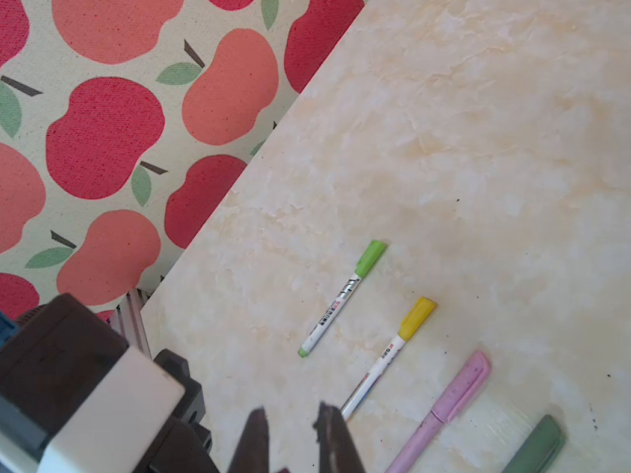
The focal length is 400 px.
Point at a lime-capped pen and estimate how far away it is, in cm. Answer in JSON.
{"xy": [377, 247], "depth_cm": 41.8}
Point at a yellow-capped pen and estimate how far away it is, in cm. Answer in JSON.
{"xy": [425, 305], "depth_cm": 35.9}
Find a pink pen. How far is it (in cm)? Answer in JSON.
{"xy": [469, 380], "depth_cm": 31.0}
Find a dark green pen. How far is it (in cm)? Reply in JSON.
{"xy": [541, 448], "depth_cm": 26.6}
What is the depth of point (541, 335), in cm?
30.2
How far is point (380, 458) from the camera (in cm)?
33.7
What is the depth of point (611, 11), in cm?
37.6
